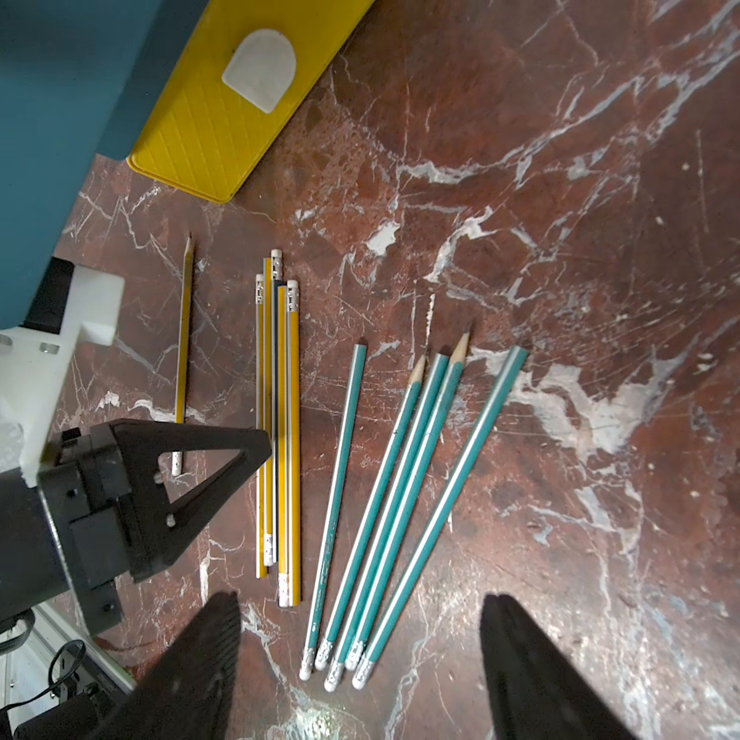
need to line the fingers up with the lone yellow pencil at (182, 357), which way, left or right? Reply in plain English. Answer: To line up with the lone yellow pencil at (182, 357), the gripper must shift left.
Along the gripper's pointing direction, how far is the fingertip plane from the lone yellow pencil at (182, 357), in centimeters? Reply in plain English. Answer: The gripper's remaining advance to be level with the lone yellow pencil at (182, 357) is 24.2 centimeters.
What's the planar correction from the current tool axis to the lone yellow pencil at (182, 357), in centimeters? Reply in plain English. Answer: To line the gripper up with the lone yellow pencil at (182, 357) in its own frame, it should move 14.5 centimeters left and 5.3 centimeters down.
